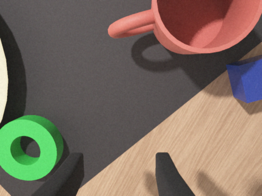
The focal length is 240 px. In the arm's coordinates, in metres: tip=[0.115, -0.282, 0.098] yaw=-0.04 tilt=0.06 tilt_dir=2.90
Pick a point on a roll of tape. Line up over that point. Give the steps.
Roll of tape: at (17, 156)
Going straight down, the gripper lands at: (131, 120)
Gap right in the picture: about -0.121 m
Gap up in the picture: about -0.036 m
Picture right, in the arm's axes = (cos(yaw), sin(yaw)) = (cos(-0.04), sin(-0.04)) = (0.999, -0.040)
Picture up, in the arm's axes = (-sin(yaw), cos(yaw)) = (0.040, 0.999)
Move = gap right * picture right + gap up * picture up = -0.121 * (0.999, -0.040) + (-0.036) * (0.040, 0.999) = (-0.122, -0.031) m
Goal = tip + move = (0.115, -0.282) + (-0.122, -0.031) = (-0.007, -0.313) m
Distance to move = sqrt((-0.122)^2 + (-0.031)^2) = 0.126 m
Lined up before the move (within 0.02 m)? 0.126 >= 0.02, so no
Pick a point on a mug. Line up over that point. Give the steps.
Mug: at (193, 24)
Going straight down, the gripper lands at: (131, 120)
Gap right in the picture: about 0.060 m
Gap up in the picture: about 0.095 m
Picture right, in the arm's axes = (cos(yaw), sin(yaw)) = (cos(-0.04), sin(-0.04)) = (0.999, -0.040)
Picture up, in the arm's axes = (-sin(yaw), cos(yaw)) = (0.040, 0.999)
Move = gap right * picture right + gap up * picture up = 0.060 * (0.999, -0.040) + 0.095 * (0.040, 0.999) = (0.064, 0.093) m
Goal = tip + move = (0.115, -0.282) + (0.064, 0.093) = (0.179, -0.189) m
Distance to move = sqrt(0.064^2 + 0.093^2) = 0.113 m
Lined up before the move (within 0.02 m)? 0.113 >= 0.02, so no
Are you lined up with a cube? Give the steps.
Cube: at (246, 79)
Going straight down, the gripper lands at: (131, 120)
Gap right in the picture: about 0.100 m
Gap up in the picture: about 0.047 m
Picture right, in the arm's axes = (cos(yaw), sin(yaw)) = (cos(-0.04), sin(-0.04)) = (0.999, -0.040)
Picture up, in the arm's axes = (-sin(yaw), cos(yaw)) = (0.040, 0.999)
Move = gap right * picture right + gap up * picture up = 0.100 * (0.999, -0.040) + 0.047 * (0.040, 0.999) = (0.102, 0.043) m
Goal = tip + move = (0.115, -0.282) + (0.102, 0.043) = (0.217, -0.239) m
Distance to move = sqrt(0.102^2 + 0.043^2) = 0.111 m
Lined up (within 0.02 m)? 0.111 >= 0.02, so no
